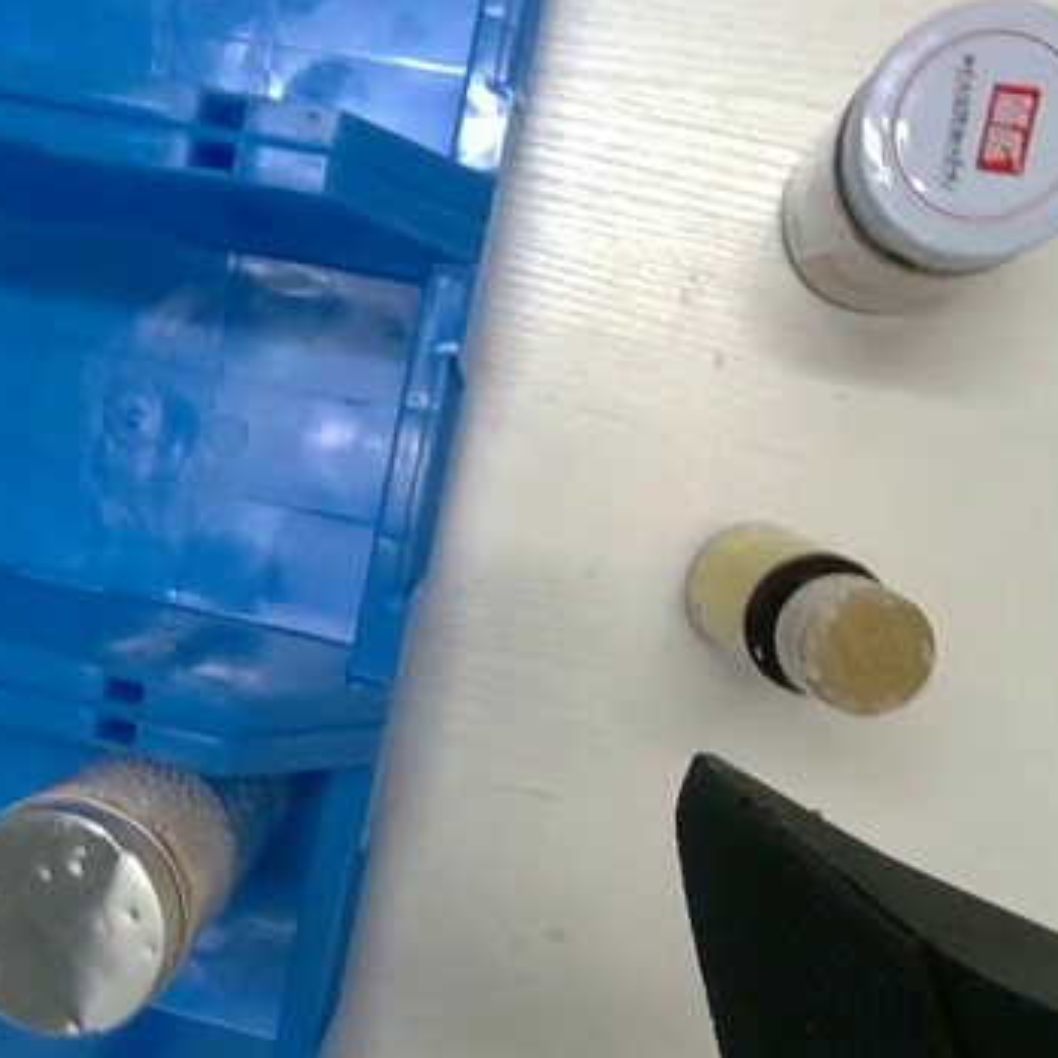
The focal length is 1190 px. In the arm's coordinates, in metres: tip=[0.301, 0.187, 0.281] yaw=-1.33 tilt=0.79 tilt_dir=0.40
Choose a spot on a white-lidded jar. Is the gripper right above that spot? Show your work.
White-lidded jar: at (971, 143)
Going straight down, the gripper lands at: (477, 612)
Error right in the picture ≈ 0.126 m
Error up in the picture ≈ 0.124 m
Picture right, in the arm's axes = (cos(yaw), sin(yaw)) = (cos(-1.33), sin(-1.33)) = (0.238, -0.971)
Picture up, in the arm's axes = (-sin(yaw), cos(yaw)) = (0.971, 0.238)
Move = error right * picture right + error up * picture up = 0.126 * (0.238, -0.971) + 0.124 * (0.971, 0.238) = (0.150, -0.093) m
Target = tip + move = (0.301, 0.187) + (0.150, -0.093) = (0.451, 0.094) m
Distance to move = sqrt(0.150^2 + (-0.093)^2) = 0.176 m
Lined up (within 0.02 m)? 0.176 >= 0.02, so no
